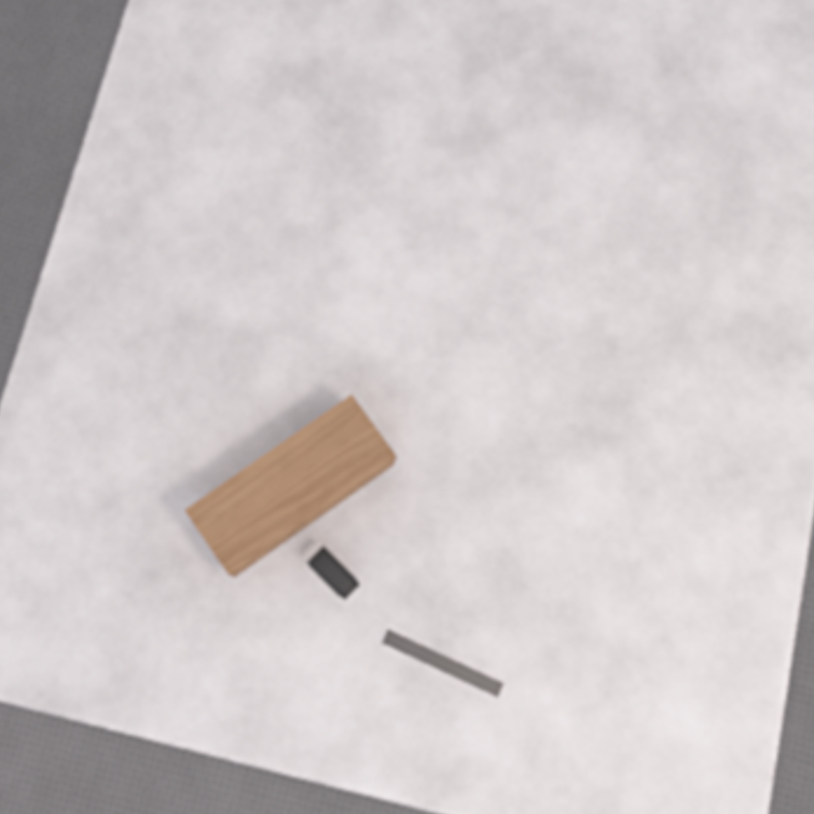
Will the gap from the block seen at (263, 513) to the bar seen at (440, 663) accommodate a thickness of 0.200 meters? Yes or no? no
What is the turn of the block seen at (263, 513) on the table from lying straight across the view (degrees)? 36°
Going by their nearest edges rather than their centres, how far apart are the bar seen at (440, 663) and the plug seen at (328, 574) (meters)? 0.036 meters
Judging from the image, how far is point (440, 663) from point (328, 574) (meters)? 0.102 meters
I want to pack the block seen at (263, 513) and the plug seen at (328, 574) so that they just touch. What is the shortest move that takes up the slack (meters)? 0.012 meters
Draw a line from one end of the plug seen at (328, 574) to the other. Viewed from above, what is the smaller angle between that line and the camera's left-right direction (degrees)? 44°
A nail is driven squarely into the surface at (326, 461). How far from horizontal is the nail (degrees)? 90°
